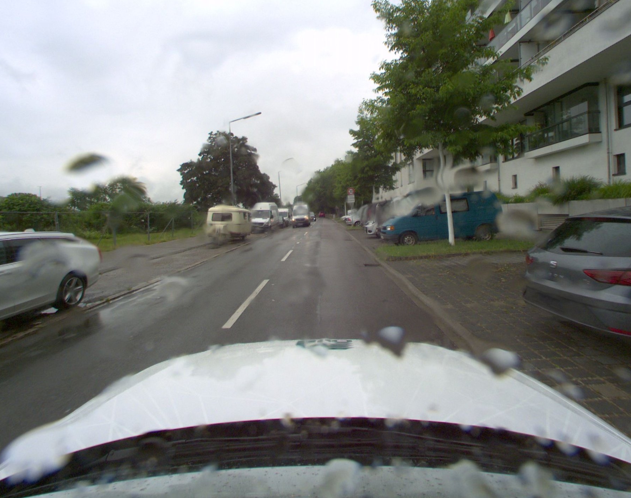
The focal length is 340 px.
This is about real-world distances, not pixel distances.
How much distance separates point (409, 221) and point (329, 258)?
376 cm

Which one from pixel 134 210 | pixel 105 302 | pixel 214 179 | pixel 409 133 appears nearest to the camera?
pixel 105 302

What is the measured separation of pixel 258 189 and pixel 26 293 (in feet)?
186

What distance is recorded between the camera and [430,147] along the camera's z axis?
9.68 meters

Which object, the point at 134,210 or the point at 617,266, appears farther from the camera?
the point at 134,210

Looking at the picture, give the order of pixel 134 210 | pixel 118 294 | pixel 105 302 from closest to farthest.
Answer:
pixel 105 302 < pixel 118 294 < pixel 134 210

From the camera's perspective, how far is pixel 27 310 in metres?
5.68

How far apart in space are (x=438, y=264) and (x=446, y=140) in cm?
367

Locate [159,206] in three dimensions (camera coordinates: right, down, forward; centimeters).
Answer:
(-1698, -462, 3716)

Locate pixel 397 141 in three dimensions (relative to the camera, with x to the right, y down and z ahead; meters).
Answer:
(2.92, -3.81, 11.82)

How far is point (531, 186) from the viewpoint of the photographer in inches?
784

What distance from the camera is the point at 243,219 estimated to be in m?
20.6

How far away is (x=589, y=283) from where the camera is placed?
315 centimetres

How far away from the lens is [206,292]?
6823 mm

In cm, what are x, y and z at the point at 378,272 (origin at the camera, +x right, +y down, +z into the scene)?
(154, 54, 839)

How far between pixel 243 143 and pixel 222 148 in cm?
453

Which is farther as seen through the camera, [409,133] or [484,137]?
[409,133]

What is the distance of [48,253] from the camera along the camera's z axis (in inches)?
238

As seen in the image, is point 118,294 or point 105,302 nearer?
point 105,302

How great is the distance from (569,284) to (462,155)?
7514mm

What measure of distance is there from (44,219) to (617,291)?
2789 centimetres

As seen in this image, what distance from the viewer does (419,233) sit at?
12823mm

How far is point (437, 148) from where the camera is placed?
11.3m
